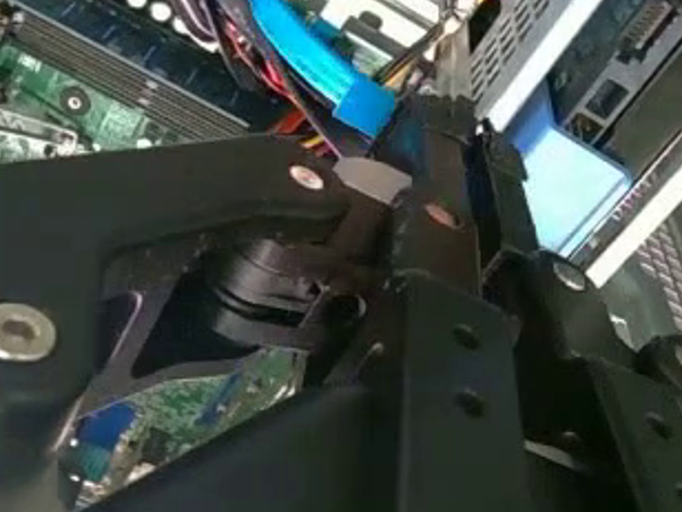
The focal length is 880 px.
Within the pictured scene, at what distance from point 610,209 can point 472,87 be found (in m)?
0.049

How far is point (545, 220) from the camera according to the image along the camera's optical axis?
185 millimetres

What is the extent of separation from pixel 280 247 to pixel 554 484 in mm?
42

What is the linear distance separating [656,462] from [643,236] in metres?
0.110

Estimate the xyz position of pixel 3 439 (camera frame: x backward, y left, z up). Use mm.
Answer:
(-68, 25, -14)

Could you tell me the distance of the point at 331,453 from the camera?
0.257ft

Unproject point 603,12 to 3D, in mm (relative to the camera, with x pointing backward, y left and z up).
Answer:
(-174, -53, 50)

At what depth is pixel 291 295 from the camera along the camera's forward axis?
112 mm

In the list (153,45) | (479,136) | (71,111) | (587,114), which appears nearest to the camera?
(479,136)

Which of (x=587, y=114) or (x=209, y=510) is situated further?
(x=587, y=114)

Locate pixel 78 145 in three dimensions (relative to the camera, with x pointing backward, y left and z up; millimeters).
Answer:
(-351, 103, 44)

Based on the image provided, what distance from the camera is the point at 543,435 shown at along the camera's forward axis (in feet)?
0.347

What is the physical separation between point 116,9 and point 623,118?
0.651ft

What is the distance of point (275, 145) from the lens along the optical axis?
0.115 metres

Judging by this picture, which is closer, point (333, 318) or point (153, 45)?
point (333, 318)

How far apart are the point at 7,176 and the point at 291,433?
0.037m

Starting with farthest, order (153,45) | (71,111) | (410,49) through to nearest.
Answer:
1. (71,111)
2. (153,45)
3. (410,49)

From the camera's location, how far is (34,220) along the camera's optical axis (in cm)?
8.2

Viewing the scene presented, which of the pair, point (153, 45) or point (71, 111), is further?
point (71, 111)

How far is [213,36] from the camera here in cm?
27.0

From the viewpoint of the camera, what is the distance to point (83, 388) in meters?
0.071

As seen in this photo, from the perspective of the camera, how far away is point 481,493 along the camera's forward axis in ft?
0.234

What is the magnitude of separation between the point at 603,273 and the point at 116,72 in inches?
7.50
